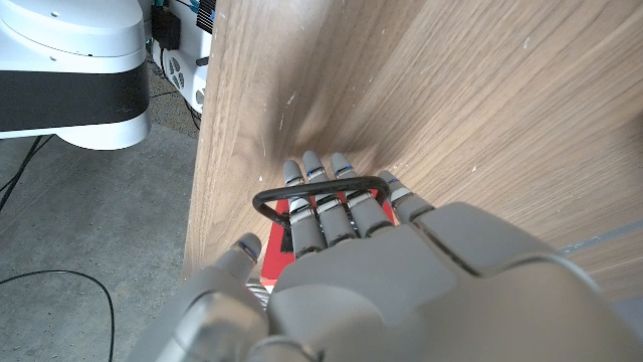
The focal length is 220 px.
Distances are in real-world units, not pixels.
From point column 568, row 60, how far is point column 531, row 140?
~5.8 centimeters
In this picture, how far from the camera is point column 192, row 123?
Maybe 115.9 centimeters.
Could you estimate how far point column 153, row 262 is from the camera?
84.5 centimeters or so.
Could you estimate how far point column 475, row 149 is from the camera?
About 19.2 centimeters from the camera.
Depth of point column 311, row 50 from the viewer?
Roughly 14.5 centimeters.
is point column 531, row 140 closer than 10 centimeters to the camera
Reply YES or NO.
NO
